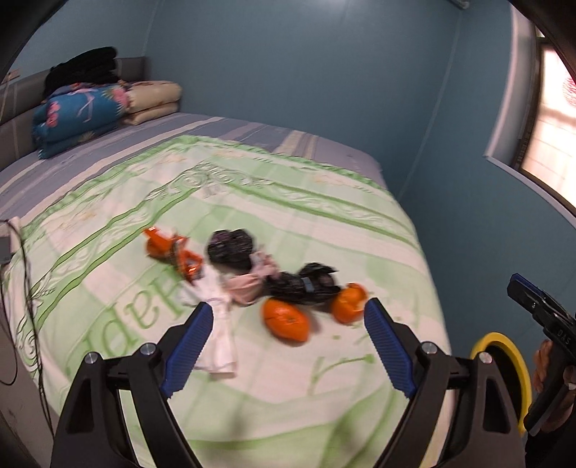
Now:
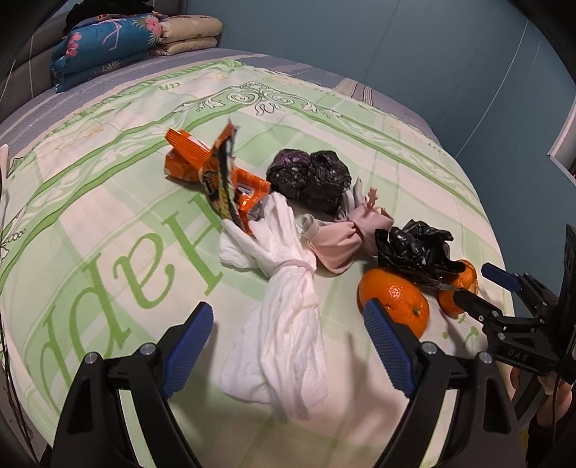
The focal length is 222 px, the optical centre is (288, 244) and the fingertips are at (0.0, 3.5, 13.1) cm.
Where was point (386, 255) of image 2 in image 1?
[275, 290]
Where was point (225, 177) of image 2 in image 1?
[178, 260]
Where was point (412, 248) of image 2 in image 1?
[293, 283]
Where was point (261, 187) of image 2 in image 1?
[199, 260]
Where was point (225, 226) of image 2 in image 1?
[181, 284]
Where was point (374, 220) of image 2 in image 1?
[265, 270]
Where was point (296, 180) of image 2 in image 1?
[220, 253]
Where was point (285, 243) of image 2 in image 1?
[211, 290]
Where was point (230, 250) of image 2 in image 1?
[186, 296]
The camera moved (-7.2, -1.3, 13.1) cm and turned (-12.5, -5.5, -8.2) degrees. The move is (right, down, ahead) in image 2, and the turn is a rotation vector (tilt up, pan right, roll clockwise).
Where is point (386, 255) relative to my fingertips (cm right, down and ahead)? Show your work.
In image 1: (275, 290)
Lens distortion: too large to triangulate
Depth ~ 15.4 cm
Right of the camera ~ 7.3 cm
Down from the camera ~ 0.8 cm
From the fingertips = (right, down, depth) - fingertips = (7.3, 0.8, 15.4) - (0.0, 3.5, 13.1) = (7.3, -2.7, 2.3) cm
If I closed now, would that point be between the fingertips? no
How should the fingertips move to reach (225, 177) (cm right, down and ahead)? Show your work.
In image 1: (178, 260)
Lens distortion: too large to triangulate
Depth ~ 13.1 cm
Right of the camera ~ -3.9 cm
Down from the camera ~ -4.2 cm
From the fingertips = (right, down, depth) - fingertips = (-3.9, -4.2, 13.1) - (0.0, 3.5, 13.1) = (-3.9, -7.7, 0.0) cm
If I closed now, would that point be between the fingertips? no
